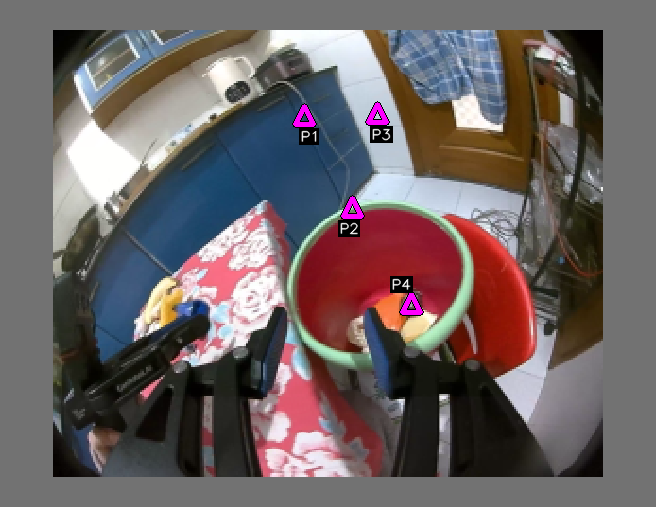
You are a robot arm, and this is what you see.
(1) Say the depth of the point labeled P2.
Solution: Its depth is about 13.1 inches.
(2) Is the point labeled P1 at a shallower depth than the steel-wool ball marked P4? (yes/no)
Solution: no
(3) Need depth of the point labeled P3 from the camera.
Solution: 37.8 inches.
